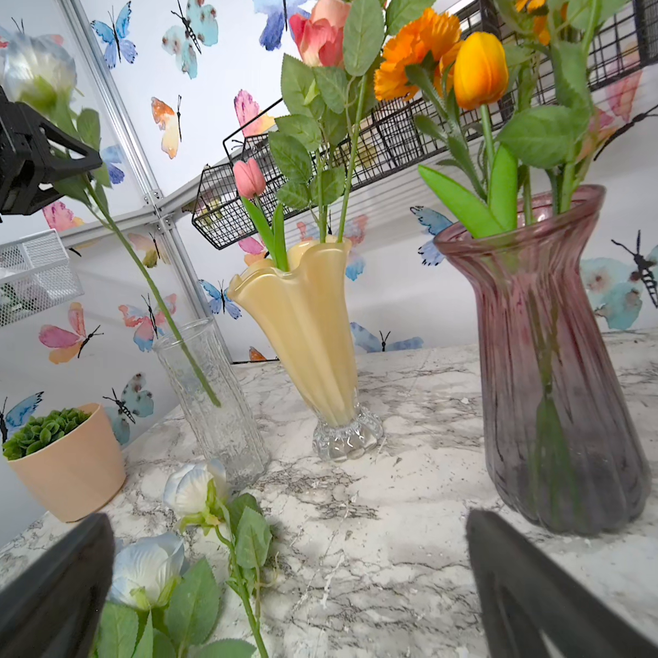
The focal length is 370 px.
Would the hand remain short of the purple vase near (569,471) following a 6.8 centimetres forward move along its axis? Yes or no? Yes
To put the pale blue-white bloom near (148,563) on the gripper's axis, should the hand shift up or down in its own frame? Down
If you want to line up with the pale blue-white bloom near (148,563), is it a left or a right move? Left
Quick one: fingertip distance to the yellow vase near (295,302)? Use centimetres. About 28.0 centimetres
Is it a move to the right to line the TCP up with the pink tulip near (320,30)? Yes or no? Yes
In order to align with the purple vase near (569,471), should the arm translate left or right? Right
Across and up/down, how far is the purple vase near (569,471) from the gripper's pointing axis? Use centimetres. Right 19.4 centimetres; down 10.5 centimetres
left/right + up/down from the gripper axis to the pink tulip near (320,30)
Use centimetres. Right 3.2 centimetres; up 16.4 centimetres
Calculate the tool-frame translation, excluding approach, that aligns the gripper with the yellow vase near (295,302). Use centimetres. Right 1.1 centimetres; down 5.5 centimetres
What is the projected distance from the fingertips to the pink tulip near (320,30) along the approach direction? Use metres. About 0.353 metres
